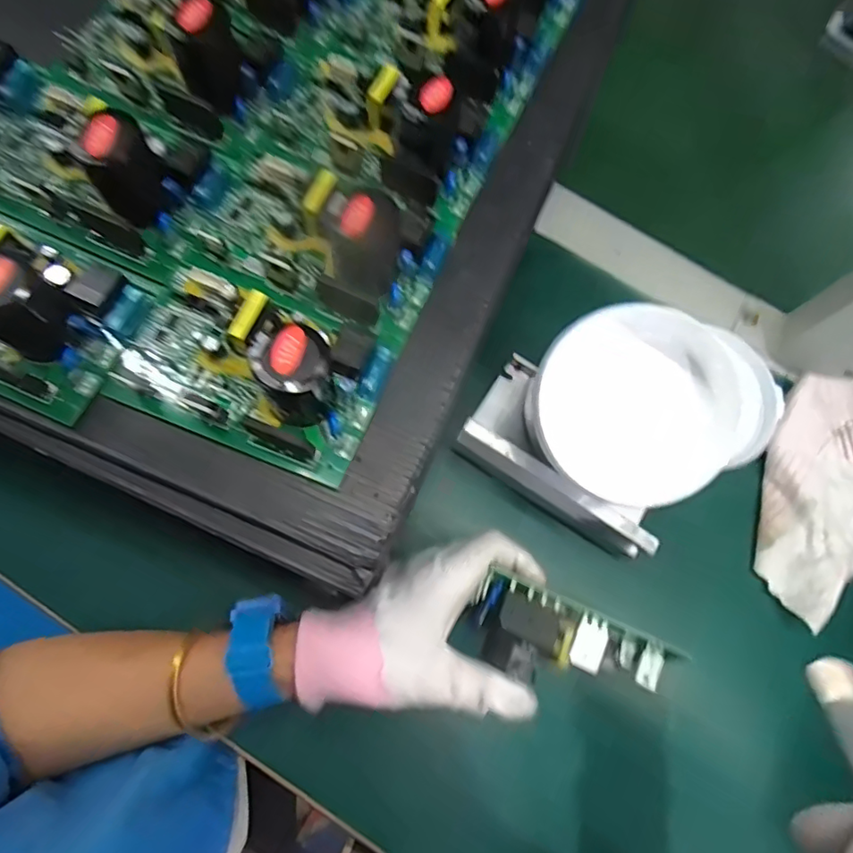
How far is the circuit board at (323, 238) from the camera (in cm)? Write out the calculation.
Endpoints: (195, 212), (424, 302)
Real span ≈ 11.0 cm
Span in the image = √((424 − 195)² + (302 − 212)²) = 246 px
Focal length ≈ 560 px
Depth = focal length × real span / span in the image = 560 × 11.0 / 246 = 25.0 cm
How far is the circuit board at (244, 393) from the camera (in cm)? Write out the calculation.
Endpoints: (140, 326), (370, 418)
Real span ≈ 10.2 cm
Span in the image = √((370 − 140)² + (418 − 326)²) = 248 px
Depth = focal length × real span / span in the image = 560 × 10.2 / 248 = 23.0 cm
